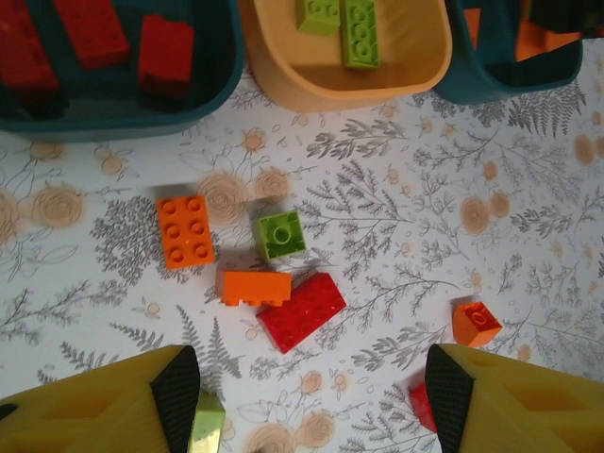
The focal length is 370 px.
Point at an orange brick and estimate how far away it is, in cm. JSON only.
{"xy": [183, 214], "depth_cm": 24.8}
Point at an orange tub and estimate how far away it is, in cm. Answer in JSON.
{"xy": [298, 77], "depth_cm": 23.8}
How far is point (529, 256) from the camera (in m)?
0.41
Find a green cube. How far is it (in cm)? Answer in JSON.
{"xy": [317, 14], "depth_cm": 29.5}
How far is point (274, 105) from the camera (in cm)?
30.1
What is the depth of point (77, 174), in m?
0.24
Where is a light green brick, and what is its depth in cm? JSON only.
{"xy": [360, 32], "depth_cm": 32.8}
